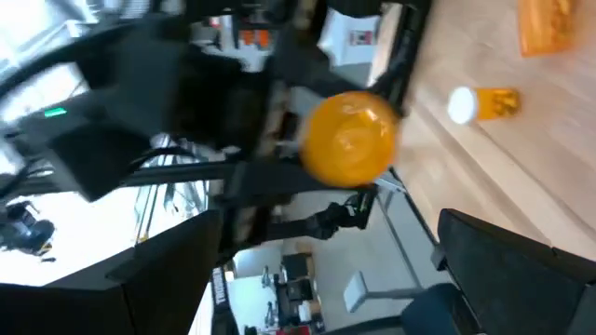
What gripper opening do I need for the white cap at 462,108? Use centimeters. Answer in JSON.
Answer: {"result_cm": 3.7}
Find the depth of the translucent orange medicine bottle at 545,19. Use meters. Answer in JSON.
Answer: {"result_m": 0.294}
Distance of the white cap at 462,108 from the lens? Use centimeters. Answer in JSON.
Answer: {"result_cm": 36.6}
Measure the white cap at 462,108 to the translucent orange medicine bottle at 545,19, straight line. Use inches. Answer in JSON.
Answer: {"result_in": 4.4}
